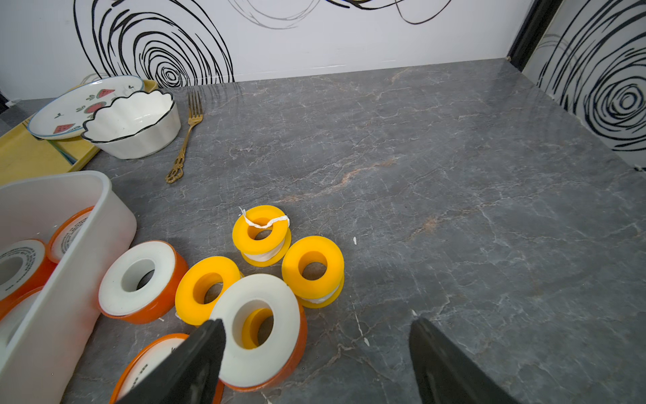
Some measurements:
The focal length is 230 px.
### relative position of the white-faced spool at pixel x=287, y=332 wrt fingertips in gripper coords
2.1 cm left, 5.8 cm down and 4.0 cm forward in the hand's frame.

